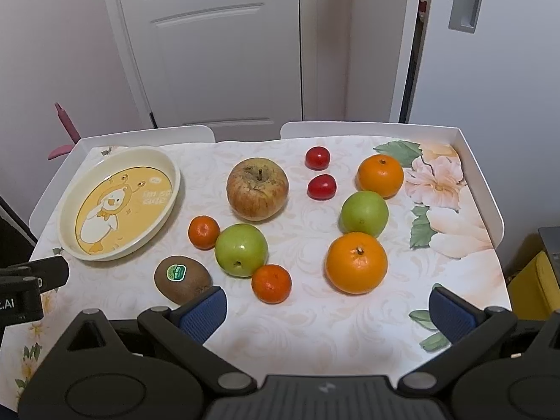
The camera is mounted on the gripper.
Wiping the photo from its left edge toward its right edge, which gets reached sooner, the kiwi or the orange @ (355, 265)? the kiwi
If a grasp were aimed at the exact centre of this view, on which side of the gripper would the kiwi be, right or left? left
